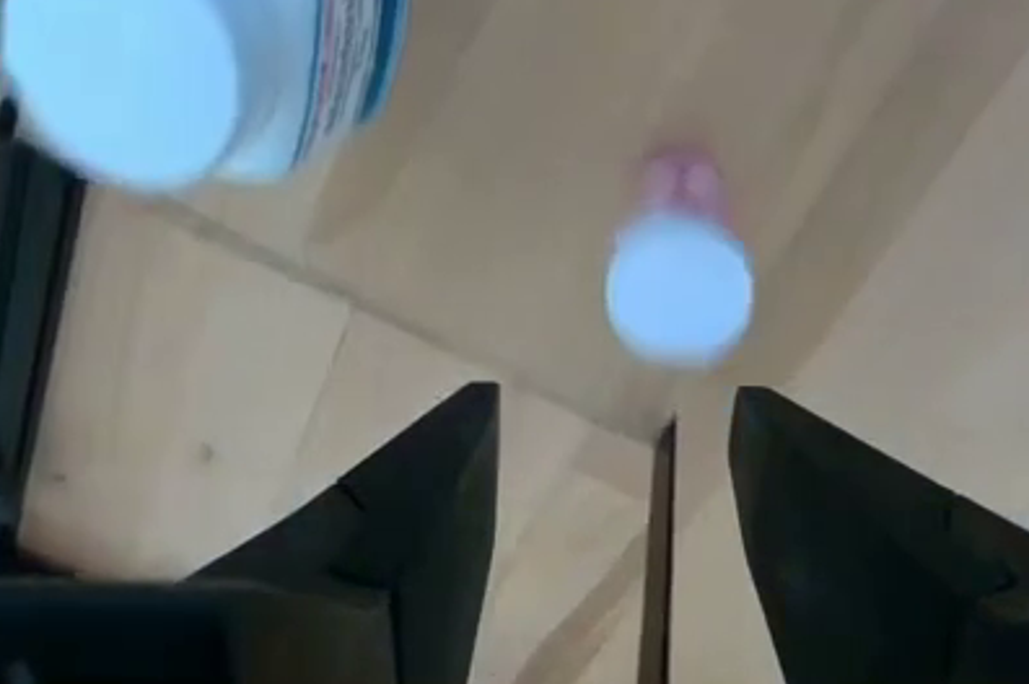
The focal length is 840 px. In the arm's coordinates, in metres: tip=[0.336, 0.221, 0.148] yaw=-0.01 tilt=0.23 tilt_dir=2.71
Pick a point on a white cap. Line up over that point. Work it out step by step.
White cap: at (680, 278)
Where the gripper would land: (651, 326)
Error right in the image ≈ 0.005 m
Error up in the image ≈ 0.009 m
Image right, in the arm's axes = (cos(yaw), sin(yaw)) = (cos(-0.01), sin(-0.01)) = (1.000, -0.010)
Image up, in the arm's axes = (-sin(yaw), cos(yaw)) = (0.010, 1.000)
Move = error right × image right + error up × image up = 0.005 × (1.000, -0.010) + 0.009 × (0.010, 1.000) = (0.005, 0.009) m
Target = tip + move = (0.336, 0.221) + (0.005, 0.009) = (0.341, 0.230) m
Distance to move = √(0.005² + 0.009²) = 0.010 m
Already lined up (within 0.02 m)? 0.010 < 0.02, so yes
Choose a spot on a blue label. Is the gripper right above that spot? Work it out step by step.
Blue label: at (348, 29)
Where the gripper would land: (651, 326)
Error right in the image ≈ -0.063 m
Error up in the image ≈ 0.052 m
Image right, in the arm's axes = (cos(yaw), sin(yaw)) = (cos(-0.01), sin(-0.01)) = (1.000, -0.010)
Image up, in the arm's axes = (-sin(yaw), cos(yaw)) = (0.010, 1.000)
Move = error right × image right + error up × image up = -0.063 × (1.000, -0.010) + 0.052 × (0.010, 1.000) = (-0.062, 0.053) m
Target = tip + move = (0.336, 0.221) + (-0.062, 0.053) = (0.274, 0.274) m
Distance to move = √((-0.062)² + 0.053²) = 0.082 m
Lined up (within 0.02 m)? 0.082 ≥ 0.02, so no
